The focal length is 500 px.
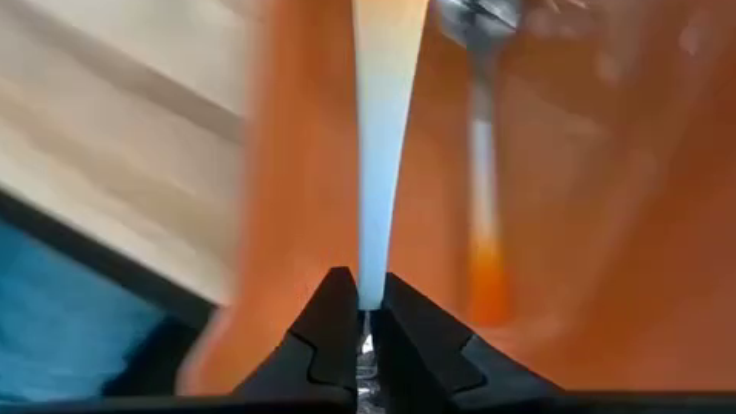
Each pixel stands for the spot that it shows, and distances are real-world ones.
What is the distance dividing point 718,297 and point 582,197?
0.219 ft

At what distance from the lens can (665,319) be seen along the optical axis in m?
0.200

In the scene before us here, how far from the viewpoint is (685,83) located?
0.160 m

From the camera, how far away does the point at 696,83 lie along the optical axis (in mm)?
159

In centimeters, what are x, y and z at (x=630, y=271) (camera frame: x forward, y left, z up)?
(19.2, -9.6, -2.4)

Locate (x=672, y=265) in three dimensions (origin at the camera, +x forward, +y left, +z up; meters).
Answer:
(0.189, -0.109, -0.021)

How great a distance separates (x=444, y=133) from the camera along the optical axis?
17.8cm

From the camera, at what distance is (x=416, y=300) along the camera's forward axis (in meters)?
0.089

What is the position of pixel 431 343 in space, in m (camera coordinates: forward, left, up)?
(0.072, -0.009, -0.020)

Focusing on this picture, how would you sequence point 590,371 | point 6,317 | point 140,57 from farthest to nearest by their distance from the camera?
point 6,317, point 590,371, point 140,57

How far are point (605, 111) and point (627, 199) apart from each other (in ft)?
0.104

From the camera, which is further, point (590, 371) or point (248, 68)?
point (590, 371)

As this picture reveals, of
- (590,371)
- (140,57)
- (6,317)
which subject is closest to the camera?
(140,57)

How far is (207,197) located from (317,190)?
1.97 inches

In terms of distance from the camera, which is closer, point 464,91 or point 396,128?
point 396,128

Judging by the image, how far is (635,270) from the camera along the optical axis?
0.191 metres

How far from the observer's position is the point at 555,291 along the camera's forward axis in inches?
7.74

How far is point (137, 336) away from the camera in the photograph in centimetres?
25.7

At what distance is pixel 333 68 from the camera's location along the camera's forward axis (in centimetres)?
17.3

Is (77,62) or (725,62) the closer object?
(725,62)

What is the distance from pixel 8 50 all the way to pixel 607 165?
0.232 meters
